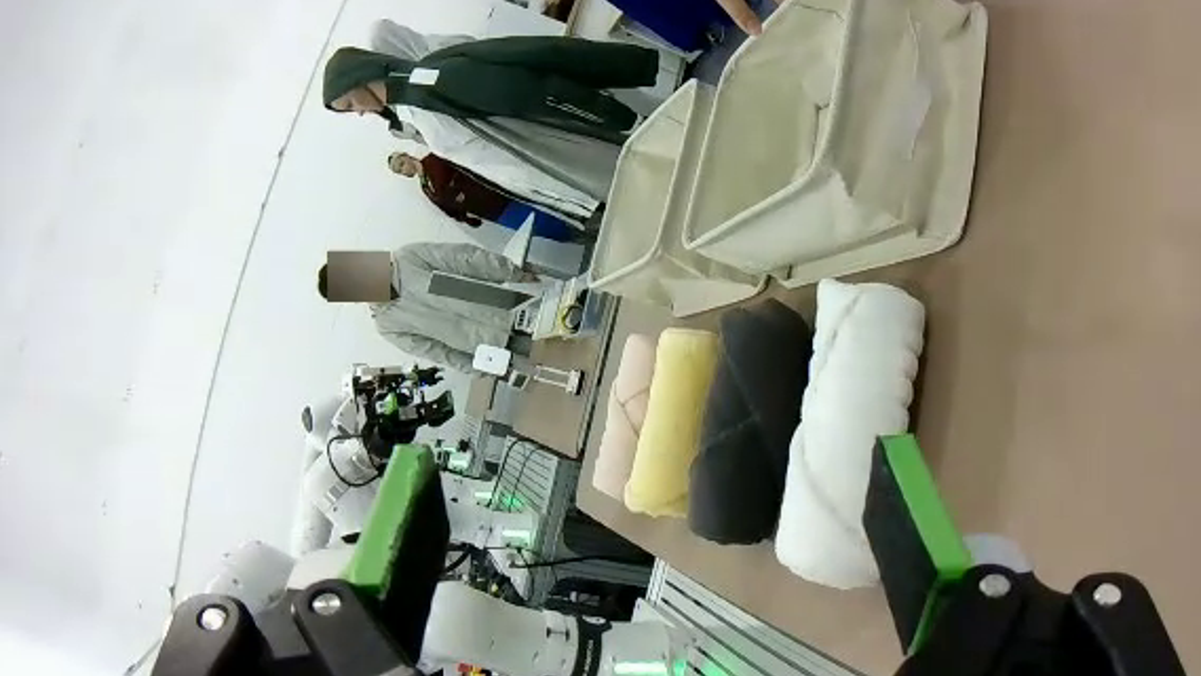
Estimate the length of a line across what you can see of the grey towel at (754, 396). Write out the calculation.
True span ≈ 21.7 cm
Edge pixels: (724, 543), (775, 301)
Apparent span = sqrt((775 - 724)^2 + (543 - 301)^2) = 247 px
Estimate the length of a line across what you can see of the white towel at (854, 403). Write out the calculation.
True span ≈ 20.5 cm
Edge pixels: (824, 583), (875, 286)
Apparent span = sqrt((875 - 824)^2 + (583 - 286)^2) = 301 px
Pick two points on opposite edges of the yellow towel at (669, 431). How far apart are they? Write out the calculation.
True span ≈ 20.7 cm
Edge pixels: (653, 513), (691, 329)
Apparent span = sqrt((691 - 653)^2 + (513 - 329)^2) = 188 px
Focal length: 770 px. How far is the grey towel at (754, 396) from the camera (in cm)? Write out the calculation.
Distance = focal length * true span / apparent span = 770 * 21.7 / 247 = 67.6 cm
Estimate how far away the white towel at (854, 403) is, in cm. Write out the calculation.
Distance = focal length * true span / apparent span = 770 * 20.5 / 301 = 52.4 cm
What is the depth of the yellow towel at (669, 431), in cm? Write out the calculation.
Distance = focal length * true span / apparent span = 770 * 20.7 / 188 = 84.8 cm
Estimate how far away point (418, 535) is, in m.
0.12
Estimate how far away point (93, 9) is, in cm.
437.0
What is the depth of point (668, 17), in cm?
321.4
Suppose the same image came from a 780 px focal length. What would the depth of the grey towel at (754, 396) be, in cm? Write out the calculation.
Distance = focal length * true span / apparent span = 780 * 21.7 / 247 = 68.5 cm
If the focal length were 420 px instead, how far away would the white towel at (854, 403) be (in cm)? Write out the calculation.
Distance = focal length * true span / apparent span = 420 * 20.5 / 301 = 28.6 cm
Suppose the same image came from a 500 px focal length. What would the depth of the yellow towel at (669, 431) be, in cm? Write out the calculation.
Distance = focal length * true span / apparent span = 500 * 20.7 / 188 = 55.1 cm
